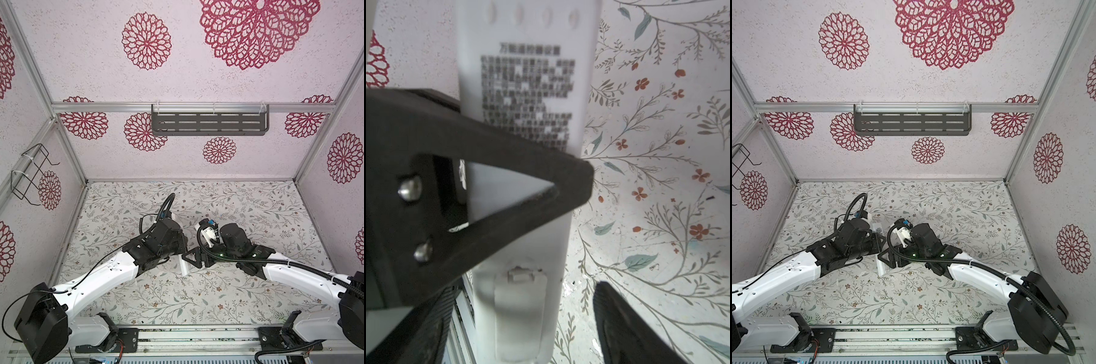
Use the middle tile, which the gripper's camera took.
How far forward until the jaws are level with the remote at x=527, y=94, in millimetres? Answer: 13 millimetres
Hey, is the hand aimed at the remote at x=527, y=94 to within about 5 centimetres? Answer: no
